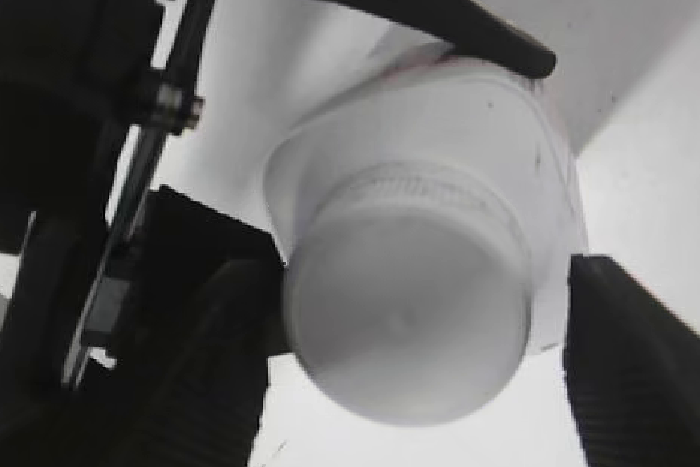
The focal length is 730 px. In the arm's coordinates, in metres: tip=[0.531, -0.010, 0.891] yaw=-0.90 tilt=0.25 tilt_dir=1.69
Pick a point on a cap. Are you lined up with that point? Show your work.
Cap: at (409, 330)
Where the gripper would land: (418, 314)
Offset right in the image ≈ 0.000 m
Offset up in the image ≈ 0.001 m
Image right, in the arm's axes = (cos(yaw), sin(yaw)) = (cos(-0.90), sin(-0.90)) = (0.622, -0.783)
Image up, in the arm's axes = (-sin(yaw), cos(yaw)) = (0.783, 0.622)
Move = offset right × image right + offset up × image up = 0.000 × (0.622, -0.783) + 0.001 × (0.783, 0.622) = (0.001, 0.001) m
Goal = tip + move = (0.531, -0.010) + (0.001, 0.001) = (0.532, -0.009) m
Distance to move = √(0.001² + 0.001²) = 0.001 m
Lined up (within 0.02 m)? 0.001 < 0.02, so yes
